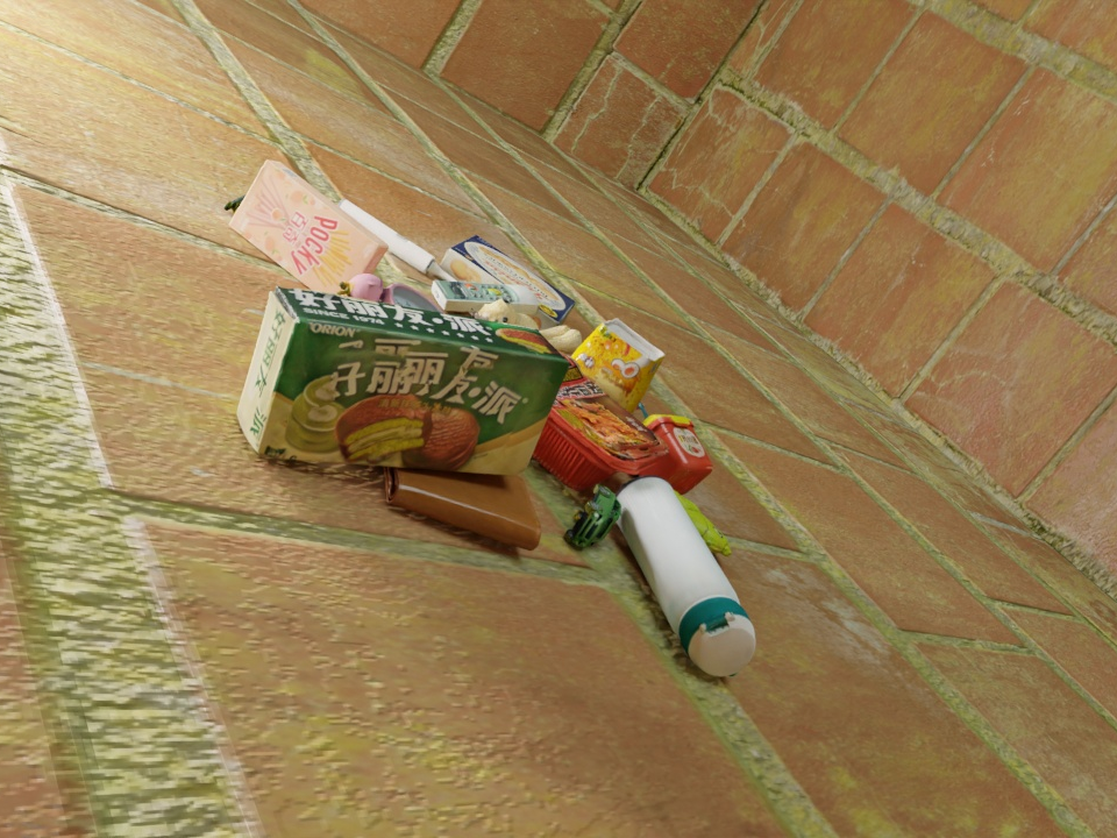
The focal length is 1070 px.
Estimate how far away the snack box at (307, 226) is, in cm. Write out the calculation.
Edge pixels: (255, 177), (374, 271)
Real size ≈ 16.0 cm
Size in pixels = sqrt((374 - 255)^2 + (271 - 177)^2) = 152 px
Depth = focal length * real size / size in pixels = 1070 * 16.0 / 152 = 112.6 cm
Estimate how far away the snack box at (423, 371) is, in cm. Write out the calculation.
Edge pixels: (248, 366), (545, 417)
Real size ≈ 23.6 cm
Size in pixels = sqrt((545 - 248)^2 + (417 - 366)^2) = 301 px
Depth = focal length * real size / size in pixels = 1070 * 23.6 / 301 = 83.9 cm
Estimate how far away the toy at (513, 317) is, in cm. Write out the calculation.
Edge pixels: (482, 305), (578, 345)
Real size ≈ 13.2 cm
Size in pixels = sqrt((578 - 482)^2 + (345 - 305)^2) = 104 px
Depth = focal length * real size / size in pixels = 1070 * 13.2 / 104 = 135.8 cm
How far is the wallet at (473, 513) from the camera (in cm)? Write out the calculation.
Edge pixels: (385, 480), (538, 519)
Real size ≈ 13.2 cm
Size in pixels = sqrt((538 - 385)^2 + (519 - 480)^2) = 158 px
Depth = focal length * real size / size in pixels = 1070 * 13.2 / 158 = 89.4 cm
